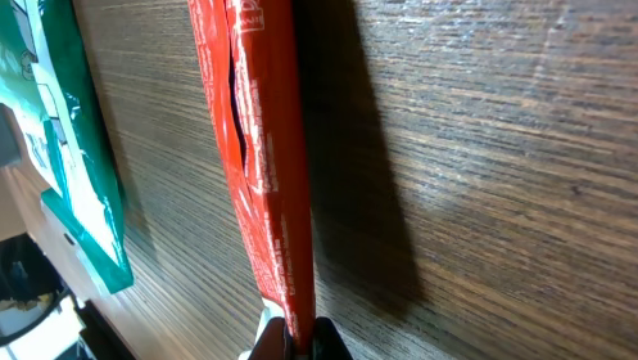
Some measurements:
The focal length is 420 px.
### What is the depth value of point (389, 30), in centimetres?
6.8 cm

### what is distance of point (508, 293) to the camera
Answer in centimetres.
7.1 cm

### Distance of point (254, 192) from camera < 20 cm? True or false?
true

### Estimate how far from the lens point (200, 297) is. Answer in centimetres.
18.6 cm

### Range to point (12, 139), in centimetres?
42.5 cm

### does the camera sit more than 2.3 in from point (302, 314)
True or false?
true

